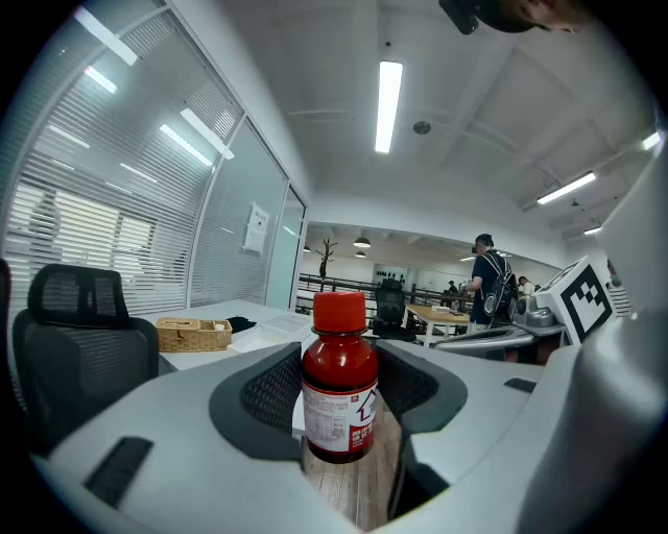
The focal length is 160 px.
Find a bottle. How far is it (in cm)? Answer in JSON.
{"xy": [340, 382], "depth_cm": 7.0}
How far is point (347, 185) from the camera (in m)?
2.978
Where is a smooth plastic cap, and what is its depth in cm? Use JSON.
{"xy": [340, 311], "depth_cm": 7.7}
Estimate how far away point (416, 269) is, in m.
4.545
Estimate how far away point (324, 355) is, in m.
0.077
